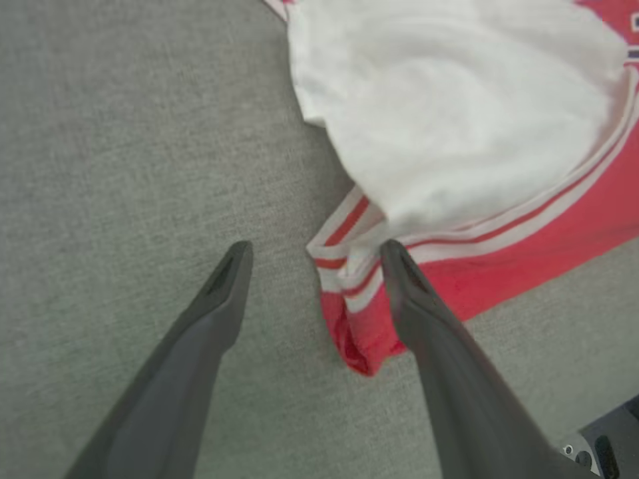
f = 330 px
depth from camera for the point at [576, 206]
1: 135mm
2: 254mm
3: 477mm
4: 72mm
1: 135mm
From the camera, how far is the point at [84, 87]?
1: 23mm
2: 11mm
3: 107mm
4: 50mm
3: 107mm
Camera-to-point at [22, 295] range?
1: 204mm
2: 52mm
3: 103mm
4: 26mm
3: 103mm
Say the depth of the point at [106, 88].
1: 108mm
2: 50mm
1: 108mm
